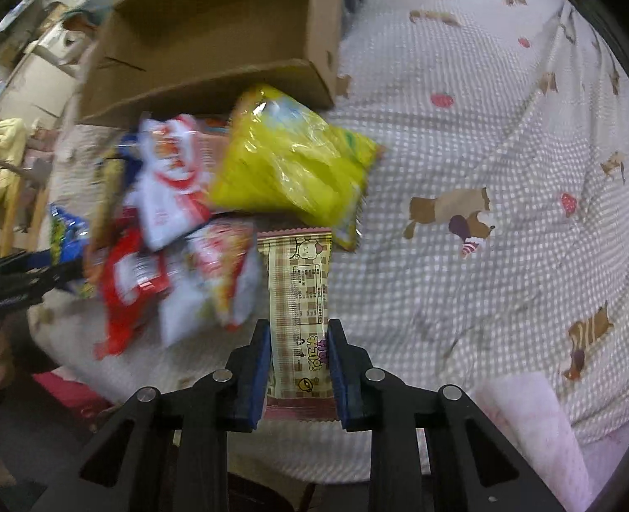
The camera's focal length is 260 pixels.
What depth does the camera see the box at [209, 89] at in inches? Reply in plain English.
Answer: Close to 6.4 in.
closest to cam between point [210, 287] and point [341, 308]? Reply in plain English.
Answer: Closer: point [210, 287]
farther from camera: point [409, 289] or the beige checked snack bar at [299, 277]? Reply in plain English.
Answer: Point [409, 289] sits farther back.
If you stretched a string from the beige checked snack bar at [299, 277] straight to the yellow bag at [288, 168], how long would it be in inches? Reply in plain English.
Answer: About 2.2 in, straight-line.
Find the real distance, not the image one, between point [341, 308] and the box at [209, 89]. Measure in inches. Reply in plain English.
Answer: My estimate is 7.6 in.
